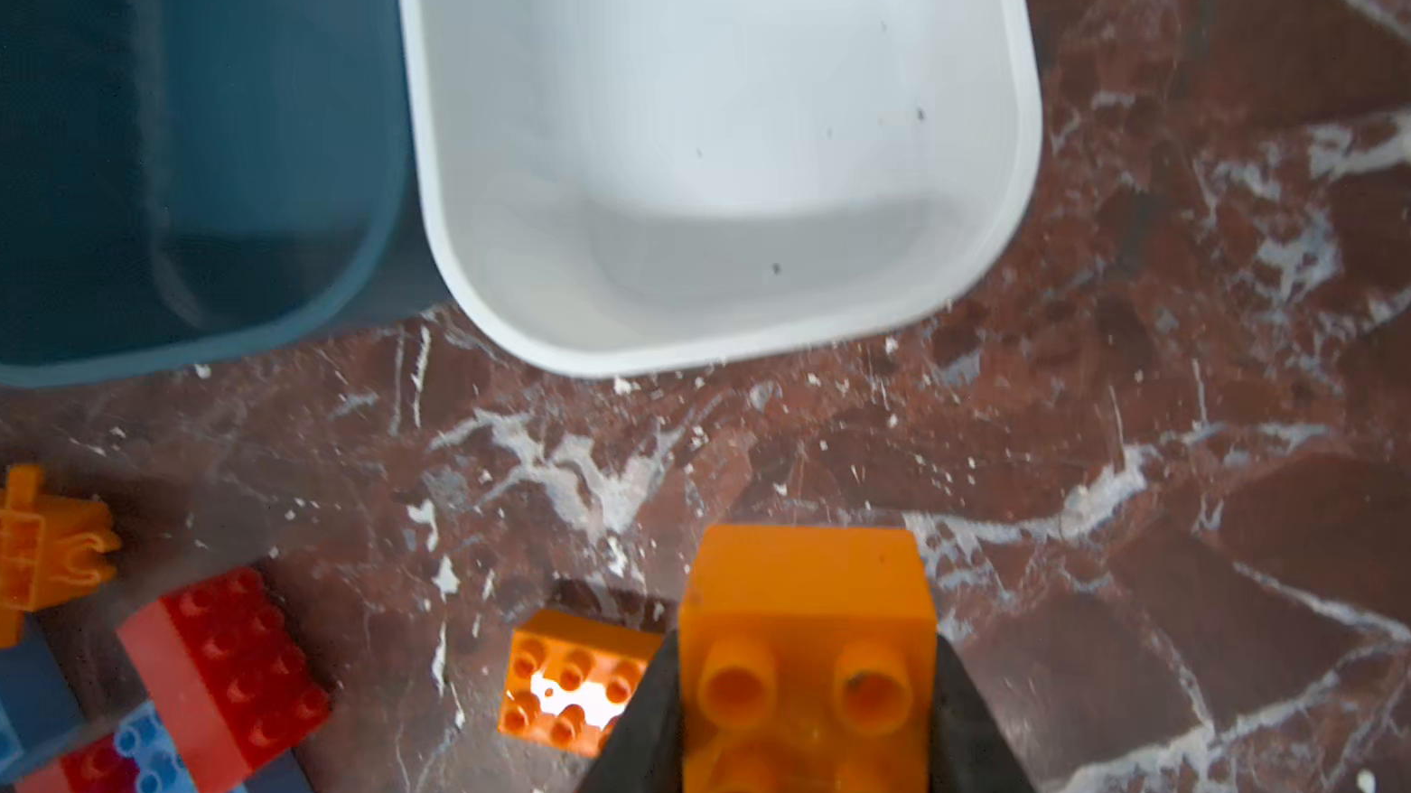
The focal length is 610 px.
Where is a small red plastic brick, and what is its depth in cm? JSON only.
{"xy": [219, 661], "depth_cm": 20.7}
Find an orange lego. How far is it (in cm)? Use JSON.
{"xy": [575, 669], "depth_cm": 19.8}
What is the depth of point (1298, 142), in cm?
20.7
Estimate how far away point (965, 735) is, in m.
0.07
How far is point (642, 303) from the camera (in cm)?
21.8
